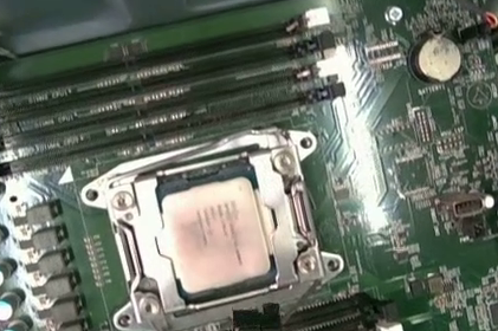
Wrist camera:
Were the photo reflected across its horizontal midline, where would the round silver battery at x=434, y=58 end up, left or right? Format: JSON
=> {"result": "right"}
Cutting the print down the middle and keeping only the right piece, would you still have most of the round silver battery at x=434, y=58? Format: JSON
=> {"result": "yes"}
